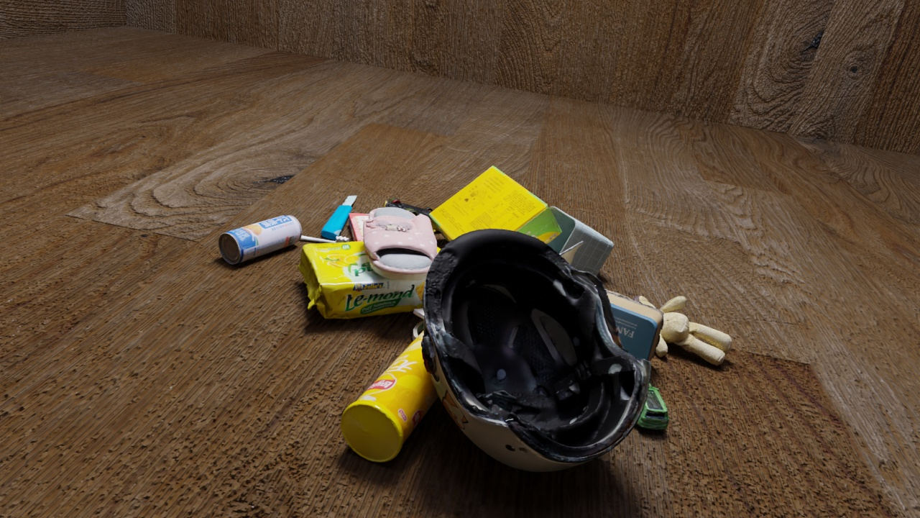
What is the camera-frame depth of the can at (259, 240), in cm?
109.6
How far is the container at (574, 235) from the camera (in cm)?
116.7
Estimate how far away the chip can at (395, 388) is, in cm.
77.0
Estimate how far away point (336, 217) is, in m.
1.27
